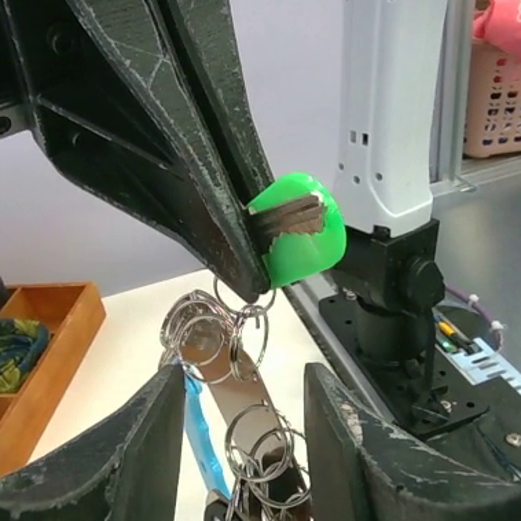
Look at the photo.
Does a leftward translation of the gripper move it away from the green key tag? Return a boolean.
=> true
Tell me: right or left, which direction moves the gripper toward the green-tagged key?
=> right
